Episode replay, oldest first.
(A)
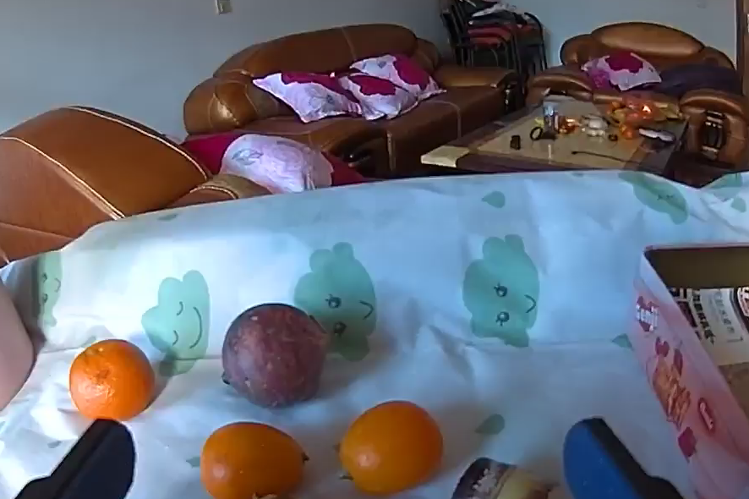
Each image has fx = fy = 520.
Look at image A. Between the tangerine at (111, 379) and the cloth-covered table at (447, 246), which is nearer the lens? tangerine
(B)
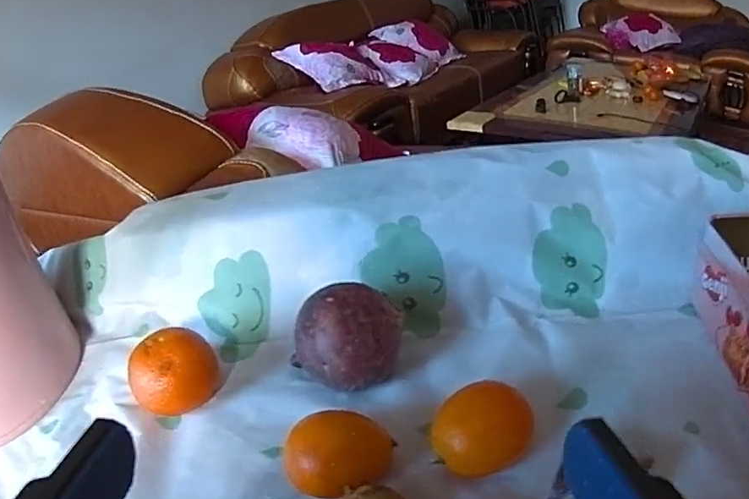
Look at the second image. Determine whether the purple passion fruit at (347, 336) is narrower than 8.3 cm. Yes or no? Yes.
